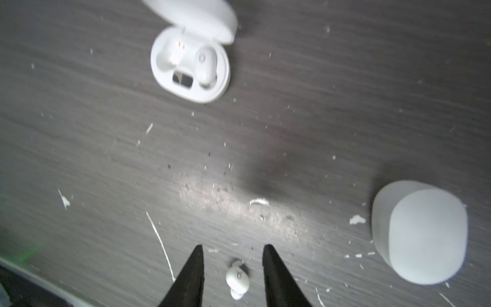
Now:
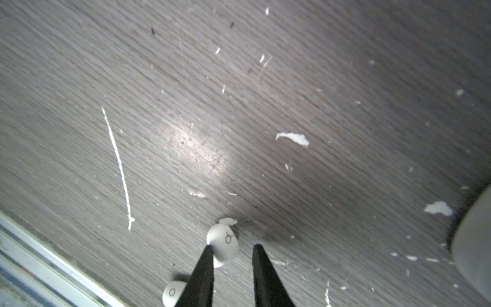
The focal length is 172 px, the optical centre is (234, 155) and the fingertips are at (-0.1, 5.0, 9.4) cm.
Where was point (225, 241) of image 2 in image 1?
[237, 277]
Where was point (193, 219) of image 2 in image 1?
[215, 268]
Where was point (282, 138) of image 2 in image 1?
[253, 203]
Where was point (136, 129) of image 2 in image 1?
[168, 219]
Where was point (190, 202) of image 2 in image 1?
[211, 257]
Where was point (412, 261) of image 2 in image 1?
[359, 257]
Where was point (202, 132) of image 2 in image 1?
[207, 211]
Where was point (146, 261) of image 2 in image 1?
out of view
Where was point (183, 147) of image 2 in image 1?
[198, 223]
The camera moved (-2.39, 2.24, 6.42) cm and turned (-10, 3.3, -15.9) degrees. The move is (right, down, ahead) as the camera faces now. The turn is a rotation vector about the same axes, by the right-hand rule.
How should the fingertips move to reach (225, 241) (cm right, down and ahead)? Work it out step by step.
Same point in image 1: (237, 277)
Lens distortion: small, but non-square pixels can throw off triangulation
Estimated depth ≈ 9.5 cm
Right of the camera ≈ -0.5 cm
Down from the camera ≈ 4.5 cm
Offset = (right, down, depth) - fingertips = (-0.5, 4.5, 9.5) - (-0.1, 5.0, 9.4) = (-0.4, -0.5, 0.1) cm
If I closed now, would that point be between the fingertips? yes
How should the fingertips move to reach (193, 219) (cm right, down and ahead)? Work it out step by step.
Same point in image 1: (215, 268)
Lens distortion: small, but non-square pixels can throw off triangulation
Estimated depth ≈ 11.0 cm
Right of the camera ≈ -2.6 cm
Down from the camera ≈ 3.8 cm
Offset = (right, down, depth) - fingertips = (-2.6, 3.8, 11.0) - (-0.1, 5.0, 9.4) = (-2.5, -1.2, 1.6) cm
If I closed now, would that point be between the fingertips? no
